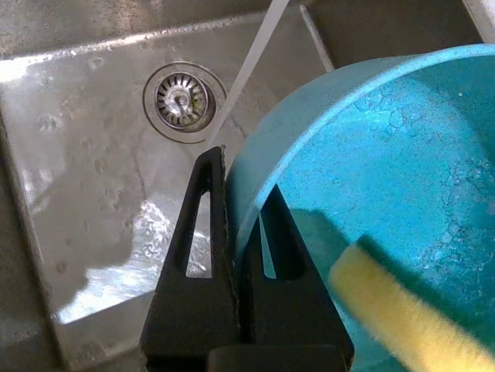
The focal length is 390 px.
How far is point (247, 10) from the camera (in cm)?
55.3
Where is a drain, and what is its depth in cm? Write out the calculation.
Location: (184, 90)
Opposite edges: (146, 84), (213, 115)
Size in pixels = sqrt((213 - 146)^2 + (115 - 84)^2) = 74 px
True size ≈ 9.7 cm
Depth = focal length * true size / size in pixels = 390 * 9.7 / 74 = 51.1 cm
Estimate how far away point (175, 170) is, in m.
0.490
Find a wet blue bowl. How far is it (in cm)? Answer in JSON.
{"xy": [411, 149], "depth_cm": 16.3}
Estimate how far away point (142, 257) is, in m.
0.455
